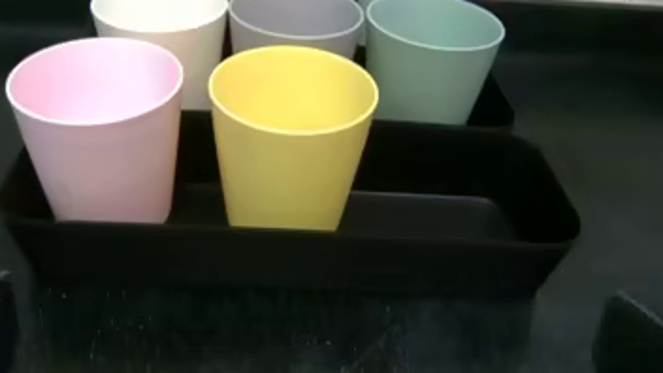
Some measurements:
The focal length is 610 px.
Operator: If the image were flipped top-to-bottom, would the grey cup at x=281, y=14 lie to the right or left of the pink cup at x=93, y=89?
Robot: right
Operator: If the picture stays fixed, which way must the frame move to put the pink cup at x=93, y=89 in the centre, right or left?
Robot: left
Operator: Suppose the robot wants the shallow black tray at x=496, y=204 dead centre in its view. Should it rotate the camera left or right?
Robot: right
